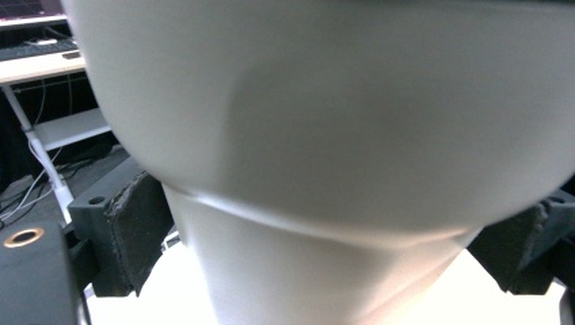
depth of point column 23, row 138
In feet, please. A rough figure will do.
Around 5ft
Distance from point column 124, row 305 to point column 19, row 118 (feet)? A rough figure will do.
Around 5ft
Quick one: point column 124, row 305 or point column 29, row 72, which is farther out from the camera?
Point column 29, row 72
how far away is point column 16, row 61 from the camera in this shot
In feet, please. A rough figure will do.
Around 4ft
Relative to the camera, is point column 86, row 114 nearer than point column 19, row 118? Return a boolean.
False
